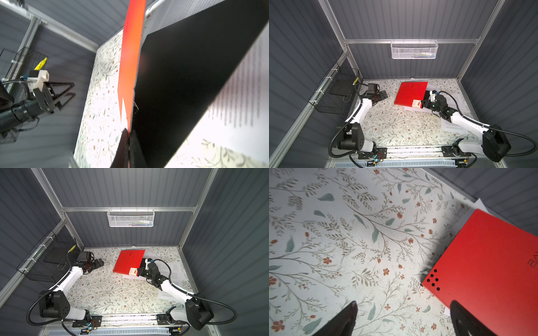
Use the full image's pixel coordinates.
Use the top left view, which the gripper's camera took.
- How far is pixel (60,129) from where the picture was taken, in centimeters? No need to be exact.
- 60 cm
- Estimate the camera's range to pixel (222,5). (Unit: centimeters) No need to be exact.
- 21 cm
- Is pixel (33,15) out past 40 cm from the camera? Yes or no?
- yes
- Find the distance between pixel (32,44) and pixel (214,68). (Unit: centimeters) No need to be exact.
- 84 cm
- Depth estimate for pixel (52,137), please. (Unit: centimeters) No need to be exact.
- 57 cm
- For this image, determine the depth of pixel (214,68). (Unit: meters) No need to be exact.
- 0.19 m
